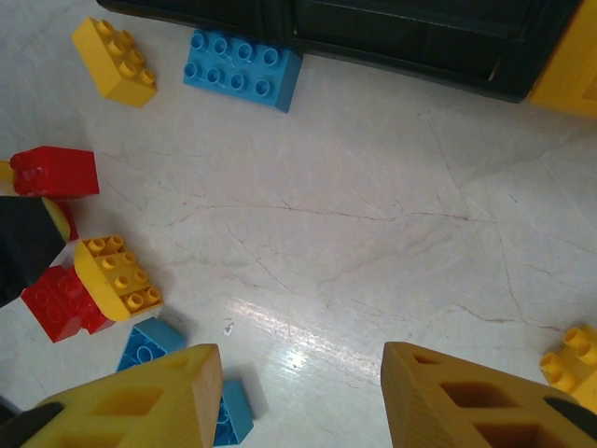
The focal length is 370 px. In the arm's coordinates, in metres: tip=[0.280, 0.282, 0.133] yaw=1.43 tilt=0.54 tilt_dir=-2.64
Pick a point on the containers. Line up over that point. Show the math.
Containers: pixel (401, 42)
Where the gripper would land: (372, 280)
Offset right in the picture ≈ 0.021 m
Offset up in the picture ≈ 0.111 m
Picture right, in the arm's axes = (cos(yaw), sin(yaw)) = (cos(1.43), sin(1.43)) = (0.140, 0.990)
Picture up, in the arm's axes = (-sin(yaw), cos(yaw)) = (-0.990, 0.140)
Move = offset right · picture right + offset up · picture up = 0.021 · (0.140, 0.990) + 0.111 · (-0.990, 0.140) = (-0.107, 0.036) m
New position = tip + move = (0.280, 0.282) + (-0.107, 0.036) = (0.173, 0.318) m
Length of the move = √((-0.107)² + 0.036²) = 0.113 m
Lined up to begin with (within 0.02 m)? 0.113 ≥ 0.02, so no
